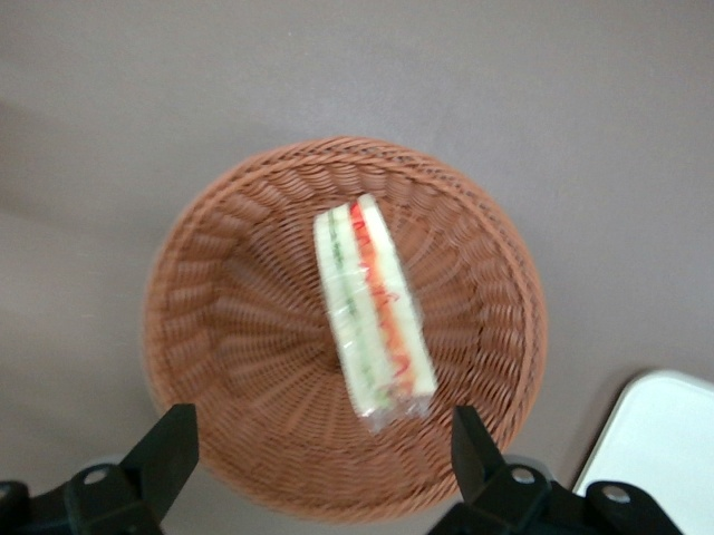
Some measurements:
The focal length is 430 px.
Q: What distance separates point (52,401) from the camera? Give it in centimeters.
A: About 38.2 centimeters.
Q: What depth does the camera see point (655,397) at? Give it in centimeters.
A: It's roughly 37.5 centimeters from the lens.
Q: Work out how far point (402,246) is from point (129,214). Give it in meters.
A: Best guess: 0.224 meters.
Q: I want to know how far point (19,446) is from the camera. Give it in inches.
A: Point (19,446) sits about 15.3 inches away.
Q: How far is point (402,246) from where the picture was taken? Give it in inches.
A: 13.5 inches.
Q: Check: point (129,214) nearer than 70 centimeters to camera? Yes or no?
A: Yes
